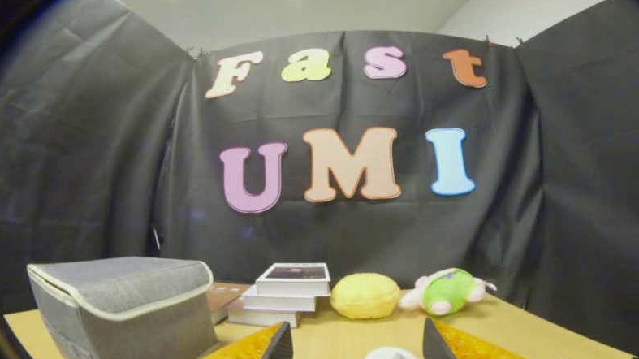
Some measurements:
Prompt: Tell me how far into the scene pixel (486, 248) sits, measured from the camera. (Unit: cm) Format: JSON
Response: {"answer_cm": 90.2}

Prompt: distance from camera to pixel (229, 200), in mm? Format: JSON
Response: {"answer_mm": 1189}

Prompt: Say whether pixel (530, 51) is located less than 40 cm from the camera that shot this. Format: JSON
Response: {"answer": false}

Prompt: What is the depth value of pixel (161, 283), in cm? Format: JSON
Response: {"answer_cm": 31.1}

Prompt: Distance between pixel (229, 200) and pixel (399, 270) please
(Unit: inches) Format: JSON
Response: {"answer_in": 32.8}

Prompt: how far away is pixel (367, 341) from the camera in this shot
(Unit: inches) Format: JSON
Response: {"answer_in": 16.9}

